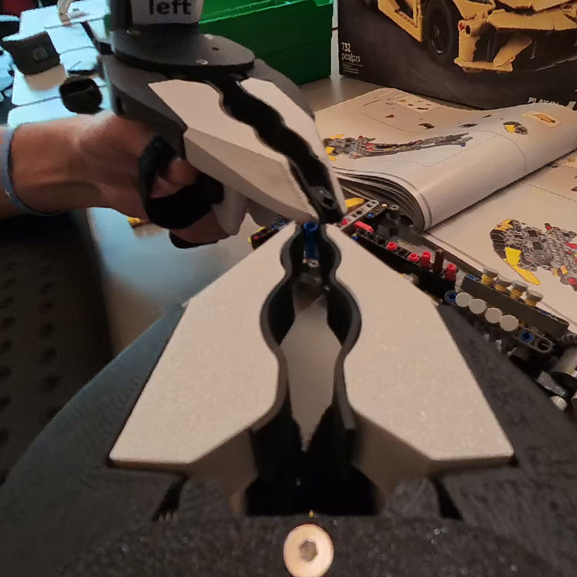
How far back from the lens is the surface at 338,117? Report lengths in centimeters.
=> Looks like 47.0 cm.
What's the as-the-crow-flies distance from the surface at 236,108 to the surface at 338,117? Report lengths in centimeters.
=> That's roughly 30.9 cm.
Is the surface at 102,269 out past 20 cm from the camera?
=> Yes
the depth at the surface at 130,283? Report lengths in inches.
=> The surface at 130,283 sits about 12.1 in away.
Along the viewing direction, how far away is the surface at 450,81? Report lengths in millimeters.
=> I'd say 450 mm.
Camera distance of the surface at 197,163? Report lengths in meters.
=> The depth is 0.166 m.
